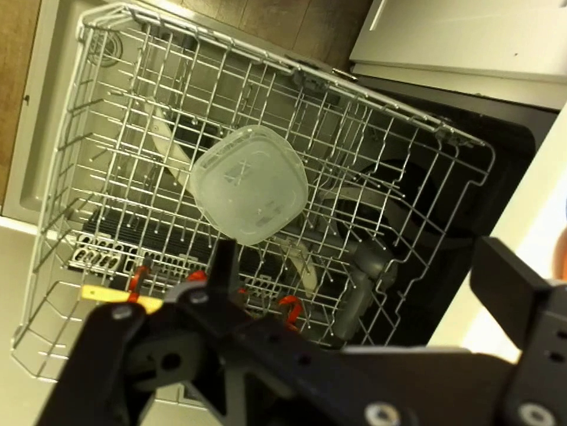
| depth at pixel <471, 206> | 0.59 m |
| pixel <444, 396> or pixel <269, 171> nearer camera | Pixel <444, 396> |
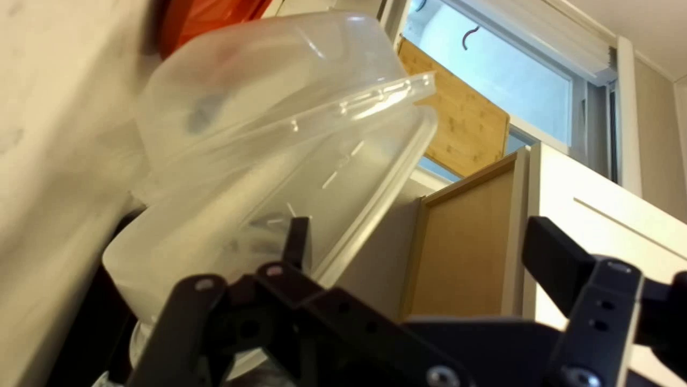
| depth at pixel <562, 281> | 0.13 m |
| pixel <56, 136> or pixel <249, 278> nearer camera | Pixel <249, 278> |
